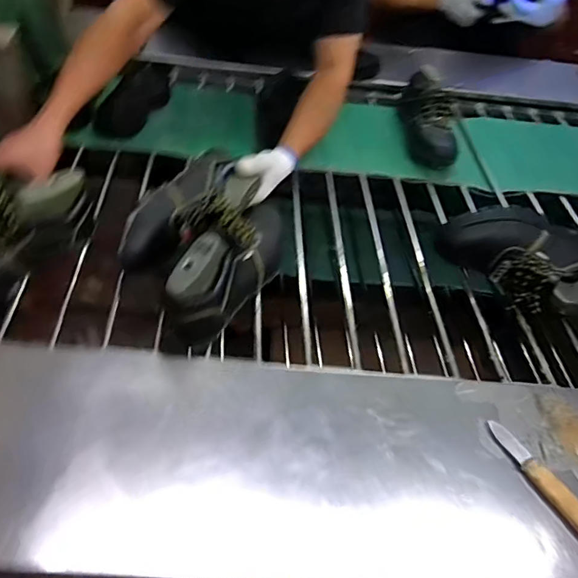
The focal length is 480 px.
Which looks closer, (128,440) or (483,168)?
(128,440)

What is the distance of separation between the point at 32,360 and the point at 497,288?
70.7 cm

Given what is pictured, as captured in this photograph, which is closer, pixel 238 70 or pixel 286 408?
pixel 286 408

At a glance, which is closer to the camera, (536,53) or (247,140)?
(247,140)

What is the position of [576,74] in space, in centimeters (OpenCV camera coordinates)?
(85.0, -64.8, 153.4)

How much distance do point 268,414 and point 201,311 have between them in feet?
0.517

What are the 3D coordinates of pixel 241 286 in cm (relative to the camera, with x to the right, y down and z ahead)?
(-7.5, -0.5, 72.5)

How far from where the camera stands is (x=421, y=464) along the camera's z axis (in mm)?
578

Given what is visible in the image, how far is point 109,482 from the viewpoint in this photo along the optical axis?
48.9cm

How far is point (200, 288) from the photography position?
23.66 inches

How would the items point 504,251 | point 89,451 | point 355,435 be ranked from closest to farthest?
point 89,451 < point 355,435 < point 504,251

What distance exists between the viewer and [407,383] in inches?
25.57

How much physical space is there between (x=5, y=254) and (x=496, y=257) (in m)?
0.743

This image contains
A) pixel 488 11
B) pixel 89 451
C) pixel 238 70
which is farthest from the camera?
pixel 488 11

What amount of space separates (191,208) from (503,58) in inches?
57.13

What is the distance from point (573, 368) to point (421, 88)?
2.011 ft

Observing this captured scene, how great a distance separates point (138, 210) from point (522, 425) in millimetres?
578

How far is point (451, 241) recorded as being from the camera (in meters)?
0.847

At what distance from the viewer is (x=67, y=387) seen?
1.766ft

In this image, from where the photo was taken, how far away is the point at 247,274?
72.9 centimetres

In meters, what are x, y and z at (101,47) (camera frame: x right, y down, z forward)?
(-0.310, -0.400, 0.735)

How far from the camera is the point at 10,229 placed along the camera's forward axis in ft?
1.943

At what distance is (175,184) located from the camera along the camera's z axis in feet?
2.358
